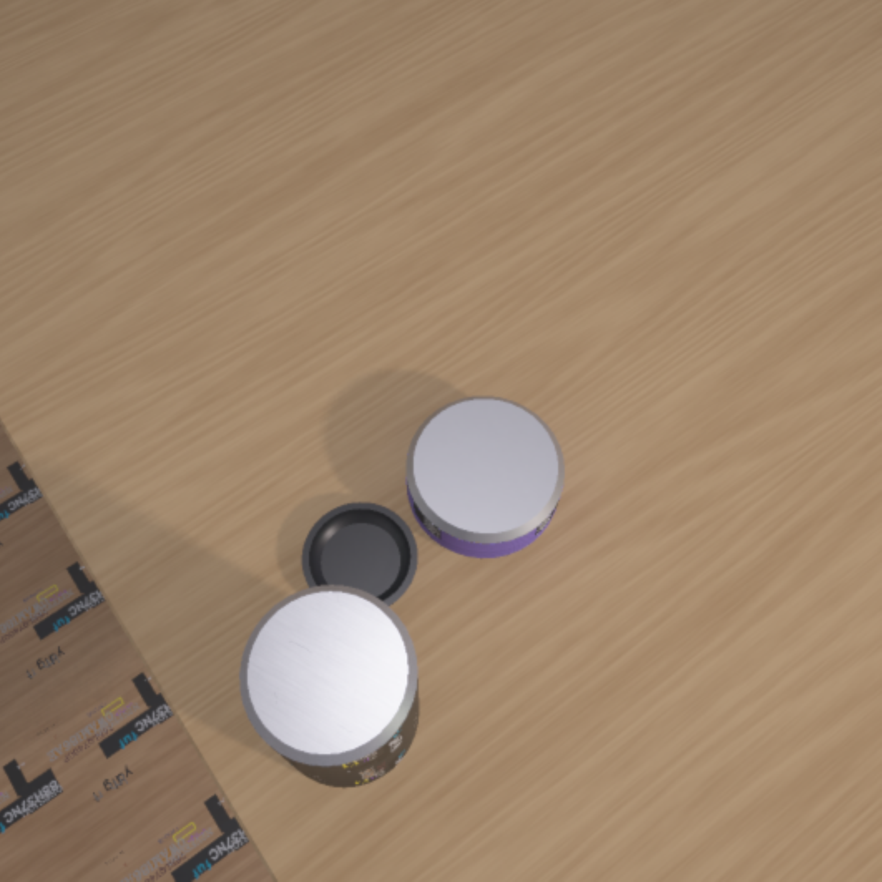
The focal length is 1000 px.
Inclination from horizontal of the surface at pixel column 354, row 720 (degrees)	0
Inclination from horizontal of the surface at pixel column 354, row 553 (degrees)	0
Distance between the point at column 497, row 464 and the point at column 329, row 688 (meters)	0.168
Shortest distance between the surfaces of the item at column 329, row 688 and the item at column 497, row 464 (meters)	0.062
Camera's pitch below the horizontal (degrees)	66
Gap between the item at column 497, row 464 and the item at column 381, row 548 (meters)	0.006
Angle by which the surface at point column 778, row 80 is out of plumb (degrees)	90
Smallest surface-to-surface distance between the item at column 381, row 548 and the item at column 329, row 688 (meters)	0.011
